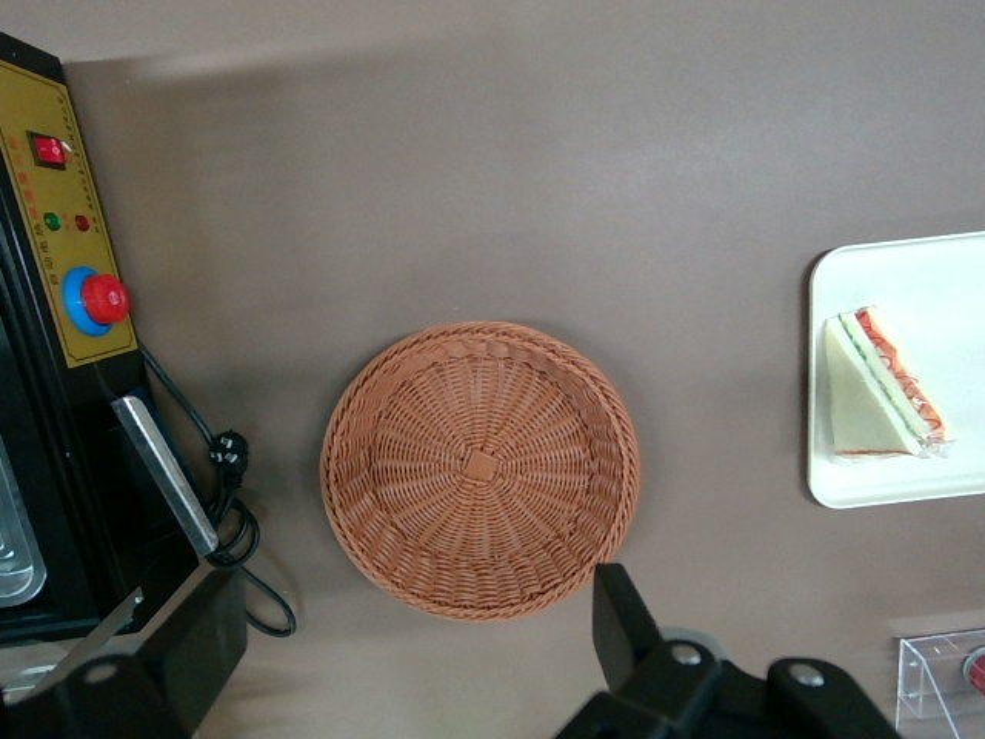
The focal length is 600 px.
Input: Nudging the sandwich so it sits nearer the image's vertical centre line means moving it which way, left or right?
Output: left
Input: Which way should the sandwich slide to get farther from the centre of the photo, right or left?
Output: right
